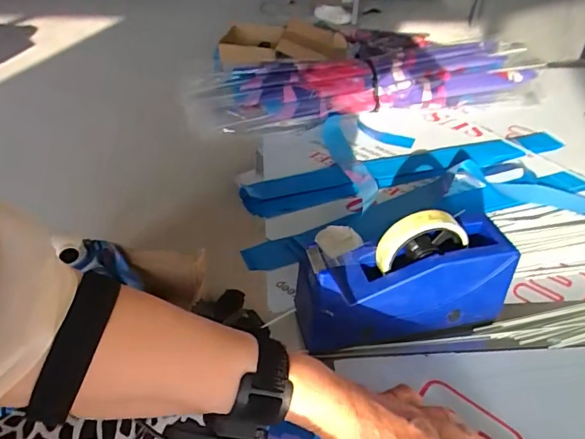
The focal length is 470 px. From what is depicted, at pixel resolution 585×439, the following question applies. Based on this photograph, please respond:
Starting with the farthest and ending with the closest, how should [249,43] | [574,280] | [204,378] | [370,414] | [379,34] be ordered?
1. [379,34]
2. [249,43]
3. [574,280]
4. [370,414]
5. [204,378]

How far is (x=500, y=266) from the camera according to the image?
438 mm

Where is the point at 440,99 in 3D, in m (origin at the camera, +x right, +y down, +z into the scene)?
(0.270, -0.219, 0.853)

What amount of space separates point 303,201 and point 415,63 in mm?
375

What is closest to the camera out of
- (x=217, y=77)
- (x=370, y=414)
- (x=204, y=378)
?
(x=204, y=378)

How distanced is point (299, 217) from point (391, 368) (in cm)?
25.5

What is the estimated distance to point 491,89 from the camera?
87.8 centimetres

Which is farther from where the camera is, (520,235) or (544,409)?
(520,235)

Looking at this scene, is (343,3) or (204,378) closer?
(204,378)

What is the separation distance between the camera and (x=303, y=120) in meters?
0.808

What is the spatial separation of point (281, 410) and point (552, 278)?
40.0 cm

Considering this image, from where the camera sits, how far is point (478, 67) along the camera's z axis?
34.29 inches

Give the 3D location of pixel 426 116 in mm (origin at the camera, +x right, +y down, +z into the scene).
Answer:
(246, -189, 860)

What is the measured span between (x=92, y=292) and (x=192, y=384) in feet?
0.262

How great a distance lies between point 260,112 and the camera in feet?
2.563

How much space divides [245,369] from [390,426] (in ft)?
0.361

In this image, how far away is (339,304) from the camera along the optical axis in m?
0.420

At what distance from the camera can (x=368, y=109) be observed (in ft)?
2.739

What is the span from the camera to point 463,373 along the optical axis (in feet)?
1.475

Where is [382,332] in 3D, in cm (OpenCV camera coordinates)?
(8.7, 10.9, 45.4)

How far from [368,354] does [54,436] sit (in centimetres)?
27.5

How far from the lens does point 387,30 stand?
2.655 meters

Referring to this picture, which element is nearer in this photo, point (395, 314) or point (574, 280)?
point (395, 314)
